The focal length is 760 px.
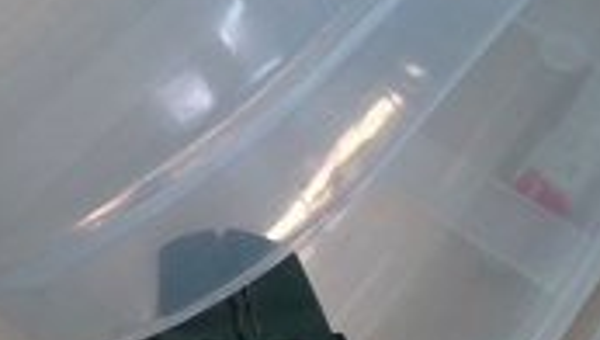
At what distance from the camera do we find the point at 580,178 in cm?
35.8

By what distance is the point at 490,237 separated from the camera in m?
0.343

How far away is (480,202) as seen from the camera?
0.352m

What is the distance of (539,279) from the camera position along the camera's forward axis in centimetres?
33.4

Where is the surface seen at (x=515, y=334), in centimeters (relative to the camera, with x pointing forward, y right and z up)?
(32.2, 8.5, -6.7)

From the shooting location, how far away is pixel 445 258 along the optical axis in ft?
1.107

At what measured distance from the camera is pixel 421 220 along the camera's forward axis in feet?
1.134

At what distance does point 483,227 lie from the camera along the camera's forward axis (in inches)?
13.59

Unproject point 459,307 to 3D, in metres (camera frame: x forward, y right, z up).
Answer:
(0.327, 0.064, -0.057)

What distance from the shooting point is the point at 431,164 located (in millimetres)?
361

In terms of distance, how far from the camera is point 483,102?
1.251 feet
